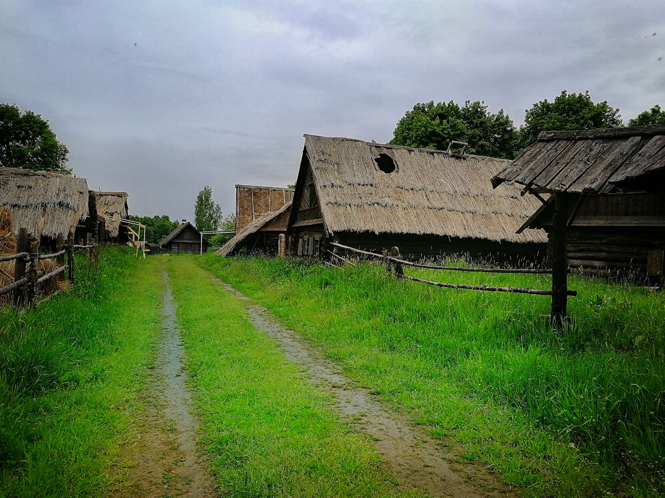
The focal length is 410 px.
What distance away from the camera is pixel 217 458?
3377 millimetres

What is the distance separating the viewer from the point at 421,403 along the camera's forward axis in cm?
454

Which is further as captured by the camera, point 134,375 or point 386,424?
point 134,375

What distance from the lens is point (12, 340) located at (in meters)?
4.91

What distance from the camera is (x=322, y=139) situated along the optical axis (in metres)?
17.6

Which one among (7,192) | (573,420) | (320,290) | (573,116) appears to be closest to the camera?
(573,420)

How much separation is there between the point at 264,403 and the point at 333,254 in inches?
375

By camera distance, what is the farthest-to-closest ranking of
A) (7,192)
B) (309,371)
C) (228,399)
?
(7,192), (309,371), (228,399)

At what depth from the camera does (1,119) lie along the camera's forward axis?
36344 millimetres

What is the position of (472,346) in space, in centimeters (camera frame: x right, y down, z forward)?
(198, 138, 579)

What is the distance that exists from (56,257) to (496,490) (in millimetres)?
9836

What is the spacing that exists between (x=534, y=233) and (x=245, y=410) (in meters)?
16.8

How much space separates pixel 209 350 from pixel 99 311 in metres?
2.88

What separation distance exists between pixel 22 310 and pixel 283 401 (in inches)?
163

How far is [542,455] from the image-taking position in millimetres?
3471

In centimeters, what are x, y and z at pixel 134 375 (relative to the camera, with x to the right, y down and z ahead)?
(-256, 164, 529)

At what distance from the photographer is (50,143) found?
125ft

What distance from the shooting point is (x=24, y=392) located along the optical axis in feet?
13.9

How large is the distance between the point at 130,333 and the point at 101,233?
24.0 meters

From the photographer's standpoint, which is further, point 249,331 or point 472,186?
point 472,186

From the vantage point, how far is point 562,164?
5.86 metres

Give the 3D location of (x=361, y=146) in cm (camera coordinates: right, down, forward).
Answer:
(127, -458, 1820)

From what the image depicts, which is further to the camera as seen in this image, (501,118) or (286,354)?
(501,118)
